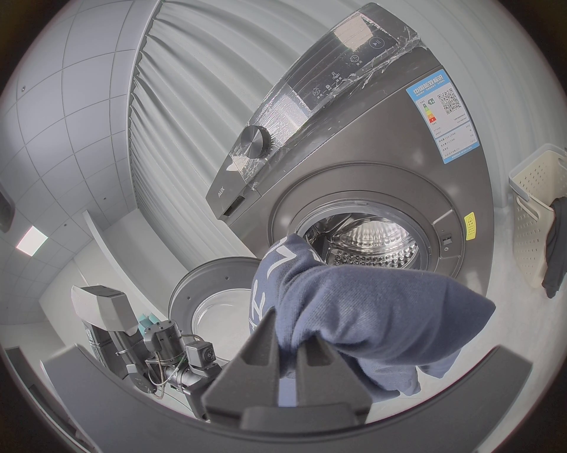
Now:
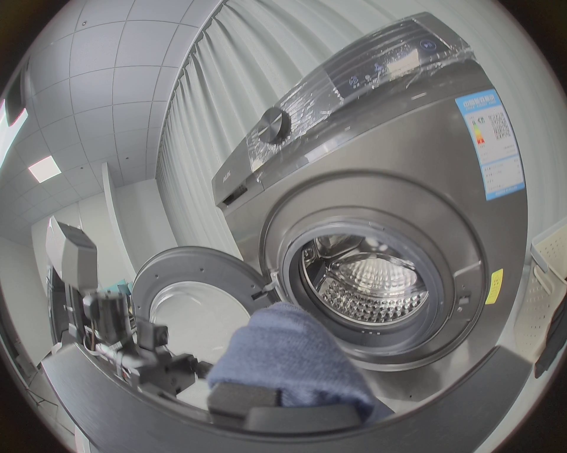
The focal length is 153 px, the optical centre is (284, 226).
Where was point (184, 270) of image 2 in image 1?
[212, 284]
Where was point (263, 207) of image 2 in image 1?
[264, 210]
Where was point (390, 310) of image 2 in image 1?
[394, 262]
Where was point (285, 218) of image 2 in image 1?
[285, 213]
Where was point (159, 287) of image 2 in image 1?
[194, 307]
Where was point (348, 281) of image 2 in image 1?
[351, 247]
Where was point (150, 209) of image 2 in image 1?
[143, 239]
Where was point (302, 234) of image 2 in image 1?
[303, 223]
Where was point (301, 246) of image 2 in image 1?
[304, 232]
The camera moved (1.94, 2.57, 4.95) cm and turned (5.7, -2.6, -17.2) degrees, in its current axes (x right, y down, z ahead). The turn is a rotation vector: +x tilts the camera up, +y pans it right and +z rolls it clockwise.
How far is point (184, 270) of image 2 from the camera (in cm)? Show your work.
Match in image 1: (212, 284)
Lens distortion: too large to triangulate
Depth ≈ 32.3 cm
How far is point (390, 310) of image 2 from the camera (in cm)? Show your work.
Match in image 1: (394, 262)
Lens distortion: too large to triangulate
Depth ≈ 40.4 cm
